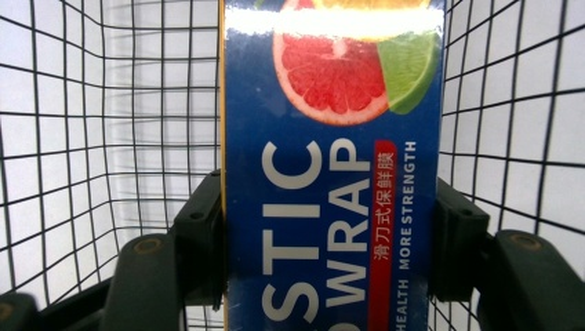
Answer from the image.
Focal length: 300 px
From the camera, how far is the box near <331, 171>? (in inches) around 2.5 in
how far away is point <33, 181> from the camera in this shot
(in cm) around 15.1 cm
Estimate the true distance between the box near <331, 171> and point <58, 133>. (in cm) around 15.1 cm
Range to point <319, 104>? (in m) around 0.061 m
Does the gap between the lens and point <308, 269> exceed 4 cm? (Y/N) Y
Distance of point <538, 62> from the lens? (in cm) around 12.5 cm
